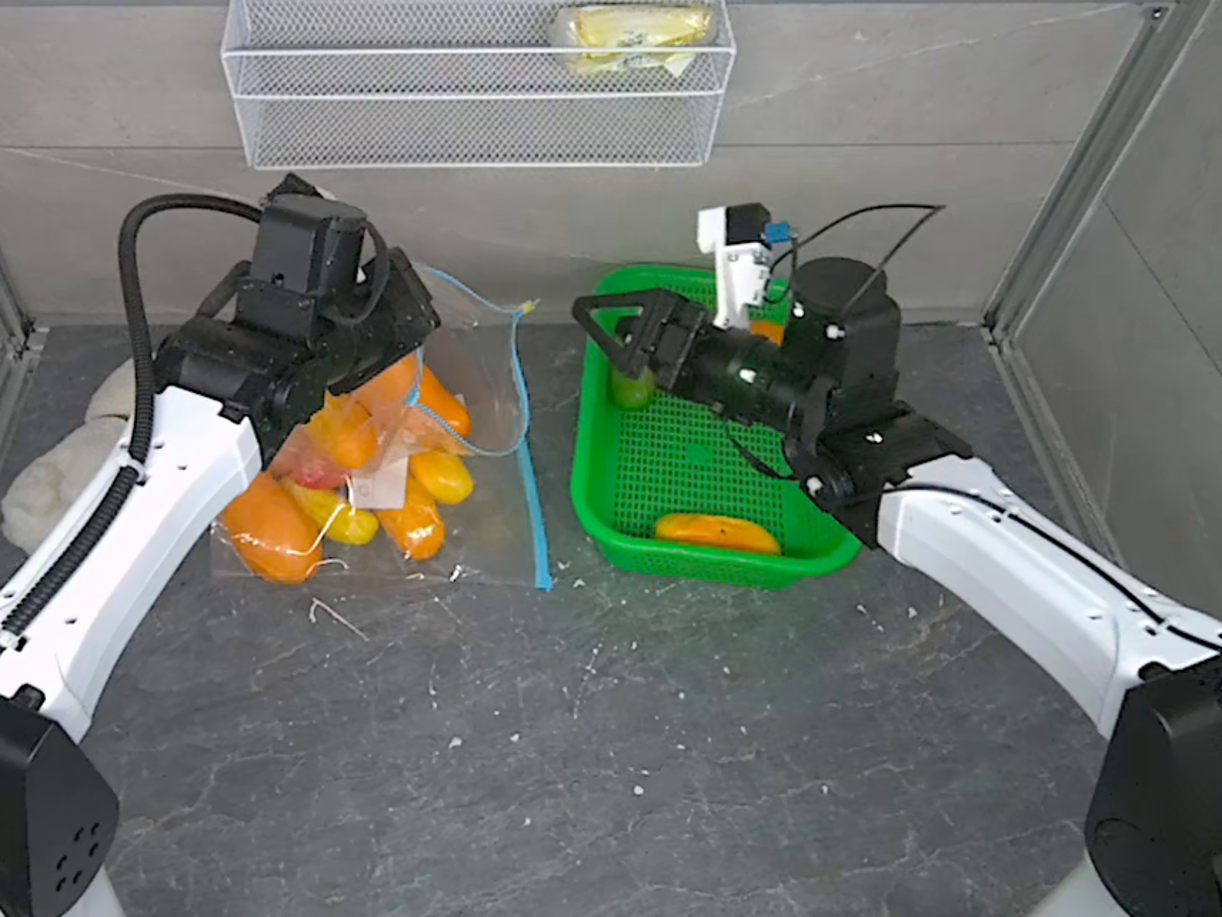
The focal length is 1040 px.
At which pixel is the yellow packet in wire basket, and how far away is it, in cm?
(588, 24), 87.1 cm
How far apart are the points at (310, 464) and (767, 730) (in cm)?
47.7
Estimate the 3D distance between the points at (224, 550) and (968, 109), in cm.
86.2
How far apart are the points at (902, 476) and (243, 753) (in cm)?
59.6
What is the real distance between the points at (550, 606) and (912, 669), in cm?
33.6
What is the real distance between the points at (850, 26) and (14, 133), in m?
0.836
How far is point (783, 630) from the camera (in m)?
0.982
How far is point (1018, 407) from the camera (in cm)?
119.2
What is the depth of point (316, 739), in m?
0.914
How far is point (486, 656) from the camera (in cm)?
95.9
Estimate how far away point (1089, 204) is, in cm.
111.4
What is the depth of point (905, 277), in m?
1.237
